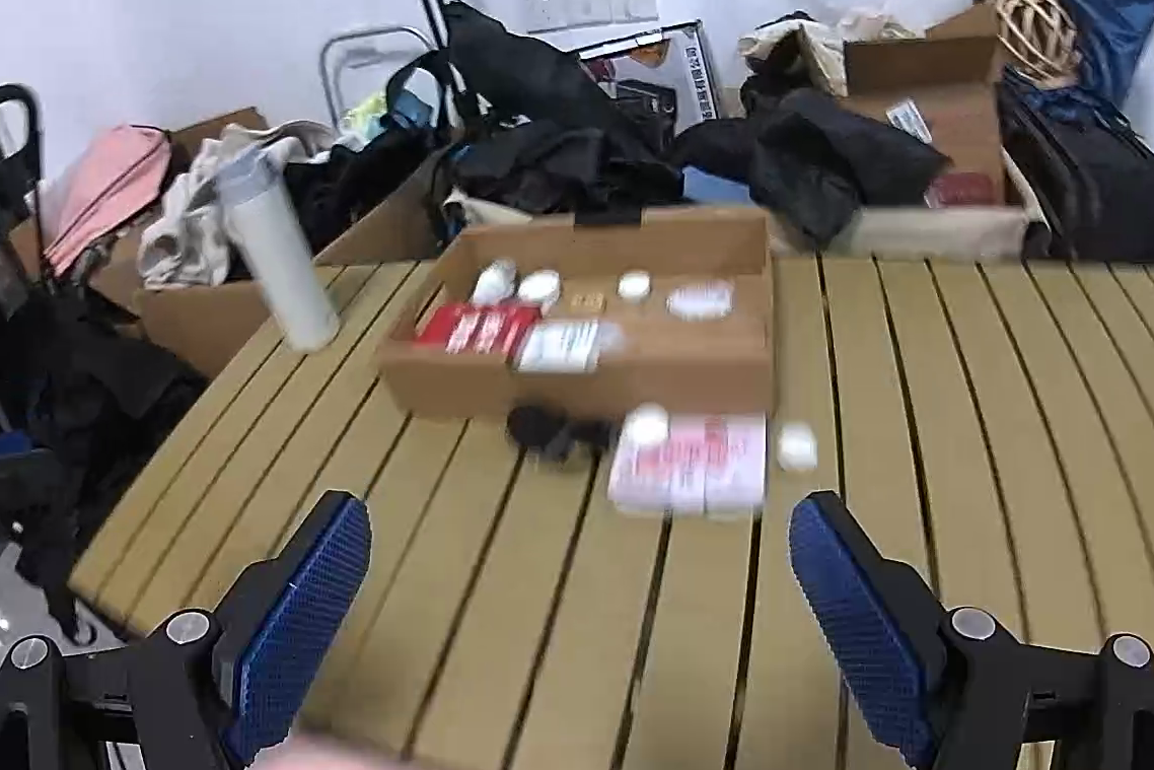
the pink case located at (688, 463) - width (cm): 10
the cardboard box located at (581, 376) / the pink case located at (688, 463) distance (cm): 10
